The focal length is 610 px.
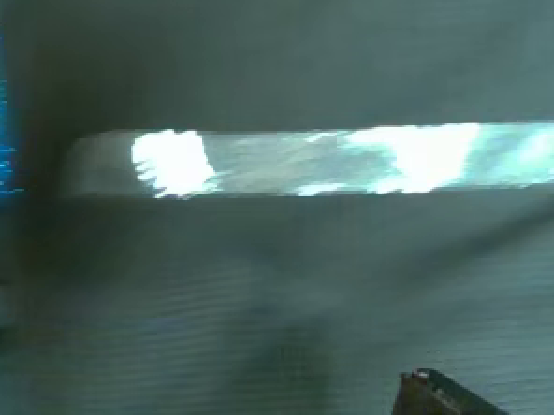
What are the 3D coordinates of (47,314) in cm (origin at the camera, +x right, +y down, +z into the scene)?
(-7.7, 3.7, 19.7)

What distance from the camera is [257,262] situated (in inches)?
8.28

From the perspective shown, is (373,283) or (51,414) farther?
(373,283)

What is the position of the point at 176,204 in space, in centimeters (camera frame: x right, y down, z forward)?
(-3.4, -0.1, 20.3)

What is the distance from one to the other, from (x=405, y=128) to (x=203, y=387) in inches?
4.61

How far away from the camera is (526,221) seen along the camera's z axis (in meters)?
0.248

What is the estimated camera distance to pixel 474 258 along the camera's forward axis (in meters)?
0.240

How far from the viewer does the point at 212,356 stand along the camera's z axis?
207 millimetres

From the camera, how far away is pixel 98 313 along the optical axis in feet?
0.655

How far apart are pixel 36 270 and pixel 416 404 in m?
0.139

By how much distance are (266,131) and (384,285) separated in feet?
0.227

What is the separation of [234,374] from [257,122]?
87 mm

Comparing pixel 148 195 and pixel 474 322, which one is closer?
pixel 148 195

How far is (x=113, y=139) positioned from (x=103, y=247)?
0.037 meters

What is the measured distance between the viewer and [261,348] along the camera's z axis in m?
0.212

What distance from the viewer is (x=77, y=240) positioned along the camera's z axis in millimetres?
196

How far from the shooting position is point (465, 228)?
23.9 centimetres

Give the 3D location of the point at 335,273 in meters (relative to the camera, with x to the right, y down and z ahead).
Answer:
(0.019, 0.023, 0.223)

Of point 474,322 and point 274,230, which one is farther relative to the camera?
point 474,322

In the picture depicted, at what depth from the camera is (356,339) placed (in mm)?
224

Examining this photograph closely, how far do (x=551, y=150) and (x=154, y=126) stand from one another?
0.492 feet
